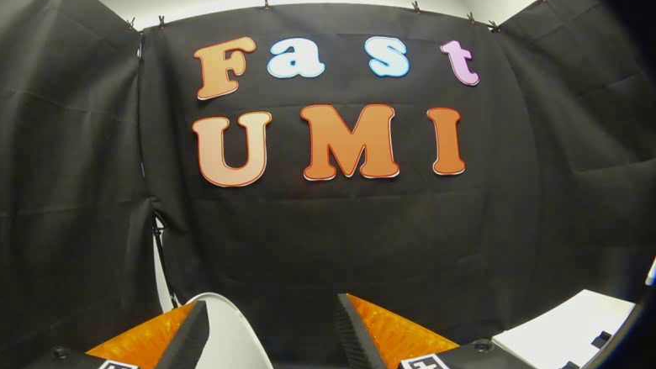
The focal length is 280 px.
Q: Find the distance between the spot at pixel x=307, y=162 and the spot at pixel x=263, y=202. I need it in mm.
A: ~245 mm
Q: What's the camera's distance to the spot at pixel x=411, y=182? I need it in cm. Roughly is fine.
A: ~107 cm
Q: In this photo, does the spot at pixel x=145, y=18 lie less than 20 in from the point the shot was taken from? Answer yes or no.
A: no
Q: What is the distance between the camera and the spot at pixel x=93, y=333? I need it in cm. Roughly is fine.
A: ~55 cm
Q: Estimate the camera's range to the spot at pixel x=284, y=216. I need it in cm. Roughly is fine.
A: ~105 cm
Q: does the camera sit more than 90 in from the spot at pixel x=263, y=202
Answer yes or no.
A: no
